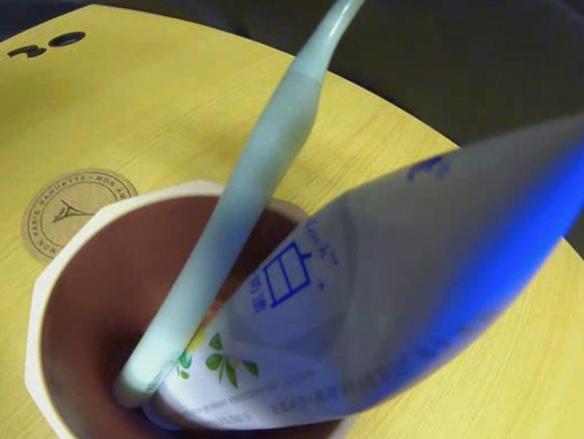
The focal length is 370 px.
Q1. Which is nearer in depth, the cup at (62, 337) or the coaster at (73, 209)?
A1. the cup

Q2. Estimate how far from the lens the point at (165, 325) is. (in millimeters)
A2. 75 mm

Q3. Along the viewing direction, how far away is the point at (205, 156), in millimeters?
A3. 282 mm

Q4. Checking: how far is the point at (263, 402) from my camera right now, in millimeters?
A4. 56 mm

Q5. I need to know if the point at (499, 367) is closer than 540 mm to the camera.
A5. yes

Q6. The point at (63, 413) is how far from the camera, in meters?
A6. 0.051 m

